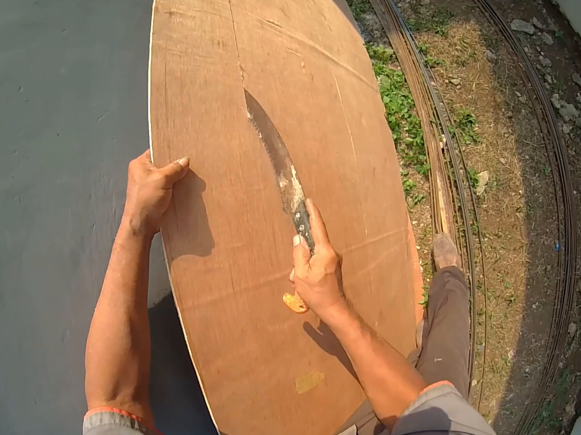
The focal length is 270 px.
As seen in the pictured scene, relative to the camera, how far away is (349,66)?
89.1 centimetres

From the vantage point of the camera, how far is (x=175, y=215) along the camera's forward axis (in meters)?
0.36

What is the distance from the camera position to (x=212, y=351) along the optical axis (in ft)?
1.19

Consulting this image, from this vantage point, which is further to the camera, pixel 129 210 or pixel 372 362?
pixel 372 362

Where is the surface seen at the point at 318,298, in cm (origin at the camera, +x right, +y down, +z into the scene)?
(4.0, 11.0, 35.6)

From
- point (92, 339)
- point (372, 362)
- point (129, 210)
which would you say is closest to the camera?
point (92, 339)

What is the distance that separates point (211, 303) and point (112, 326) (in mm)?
165

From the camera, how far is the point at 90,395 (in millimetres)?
189

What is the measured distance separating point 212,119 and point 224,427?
53.4 centimetres

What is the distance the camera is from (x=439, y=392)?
258 millimetres

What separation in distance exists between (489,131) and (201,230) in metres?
1.16

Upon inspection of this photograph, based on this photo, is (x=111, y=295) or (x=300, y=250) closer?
(x=111, y=295)

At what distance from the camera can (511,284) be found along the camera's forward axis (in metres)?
0.85

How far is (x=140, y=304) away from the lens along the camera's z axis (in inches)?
11.11

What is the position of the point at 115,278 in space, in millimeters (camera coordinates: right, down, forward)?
(-207, 69, 262)

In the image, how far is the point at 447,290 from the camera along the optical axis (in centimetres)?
80.4

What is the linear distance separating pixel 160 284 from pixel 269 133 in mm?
313

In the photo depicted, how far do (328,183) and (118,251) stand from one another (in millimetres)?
502

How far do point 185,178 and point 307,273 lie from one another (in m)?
0.23

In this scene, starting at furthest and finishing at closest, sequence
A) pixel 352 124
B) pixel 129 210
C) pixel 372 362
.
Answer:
pixel 352 124 > pixel 372 362 > pixel 129 210

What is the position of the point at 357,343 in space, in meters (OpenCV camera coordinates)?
(0.097, 0.176, 0.340)

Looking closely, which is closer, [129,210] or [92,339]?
[92,339]

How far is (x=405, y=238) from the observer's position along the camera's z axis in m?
1.04
